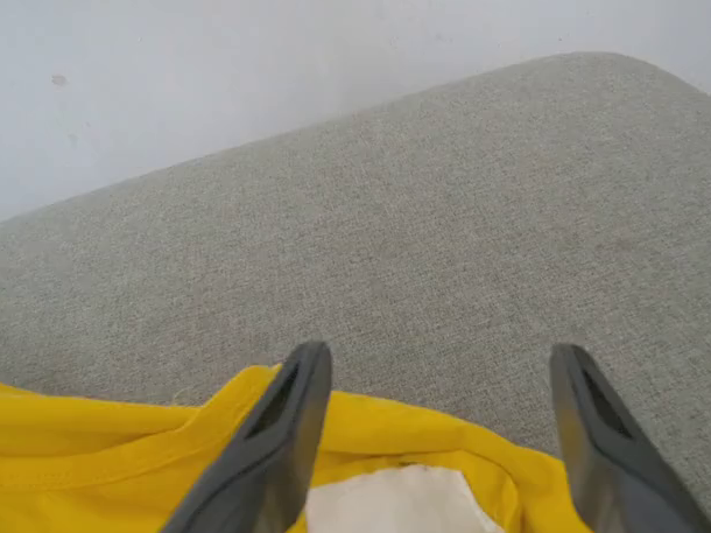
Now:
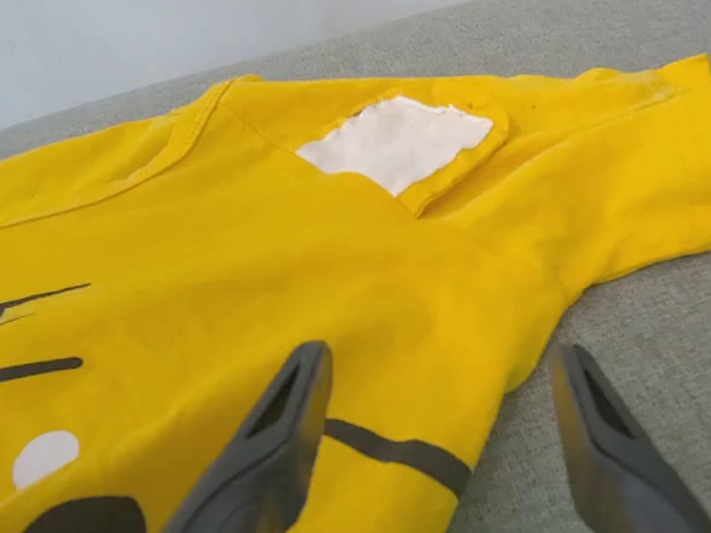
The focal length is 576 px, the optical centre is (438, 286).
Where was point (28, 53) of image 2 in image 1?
[100, 130]
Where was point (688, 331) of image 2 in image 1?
[608, 325]
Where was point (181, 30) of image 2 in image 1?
[225, 108]
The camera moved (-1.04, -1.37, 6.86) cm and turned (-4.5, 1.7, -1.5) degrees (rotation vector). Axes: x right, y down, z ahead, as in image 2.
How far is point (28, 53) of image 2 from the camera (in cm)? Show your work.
In image 1: (100, 130)
Lens distortion: too large to triangulate
Depth: about 40.2 cm
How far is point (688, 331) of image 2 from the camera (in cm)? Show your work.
In image 1: (608, 325)
Lens distortion: small
Corrected for the turn = (608, 325) rotated by (4.5, -1.7, 1.5) degrees = (589, 284)
Parallax in x = 589 - 688 = -99 px
Pixels from centre = 589 - 438 = 151 px
Depth = (focal length * move right - pixels from centre * move ahead) / parallax = (576 * (-1.04) - 151 * 6.86) / (-99) = (-599.04 - 1035.86) / (-99) = -1634.9 / (-99) = 16.5 cm
